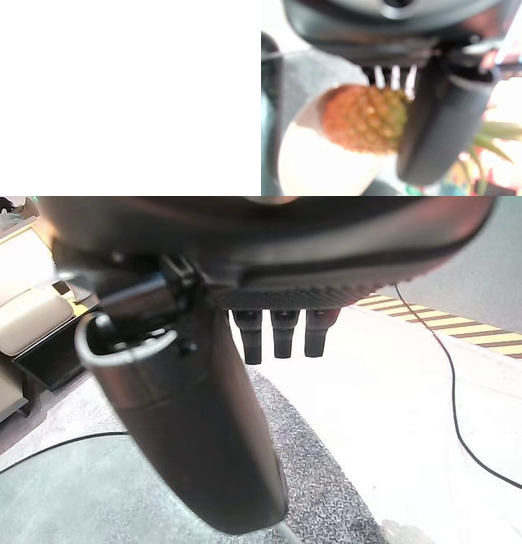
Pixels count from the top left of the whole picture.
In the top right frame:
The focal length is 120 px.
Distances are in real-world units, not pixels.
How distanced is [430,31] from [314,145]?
143 mm

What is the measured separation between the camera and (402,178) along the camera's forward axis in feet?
0.272

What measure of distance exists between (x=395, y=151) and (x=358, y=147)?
36 millimetres

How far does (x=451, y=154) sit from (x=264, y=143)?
0.215 meters

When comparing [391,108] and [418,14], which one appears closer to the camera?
[418,14]

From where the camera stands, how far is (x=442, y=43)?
46 mm

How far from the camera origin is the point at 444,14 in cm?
3.6

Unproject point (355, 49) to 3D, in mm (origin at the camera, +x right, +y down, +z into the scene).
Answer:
(-17, -21, 50)

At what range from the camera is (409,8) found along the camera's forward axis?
35 mm

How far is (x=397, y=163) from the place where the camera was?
84 mm

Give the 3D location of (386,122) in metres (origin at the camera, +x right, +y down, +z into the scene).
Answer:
(-0.008, 0.015, 0.092)

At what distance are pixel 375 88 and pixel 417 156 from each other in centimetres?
6.6

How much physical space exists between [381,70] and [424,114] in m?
0.076

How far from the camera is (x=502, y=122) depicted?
121 millimetres

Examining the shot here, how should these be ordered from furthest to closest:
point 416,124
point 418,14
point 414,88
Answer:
point 414,88 > point 416,124 > point 418,14

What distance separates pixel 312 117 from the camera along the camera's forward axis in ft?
0.390

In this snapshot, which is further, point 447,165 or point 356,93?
point 356,93

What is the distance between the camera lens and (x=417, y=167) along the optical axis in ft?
0.234

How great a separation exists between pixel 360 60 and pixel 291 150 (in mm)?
107

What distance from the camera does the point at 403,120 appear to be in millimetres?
90

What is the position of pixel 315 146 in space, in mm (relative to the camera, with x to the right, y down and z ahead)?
(-84, 44, 127)

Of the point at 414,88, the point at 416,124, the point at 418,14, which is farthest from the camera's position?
the point at 414,88
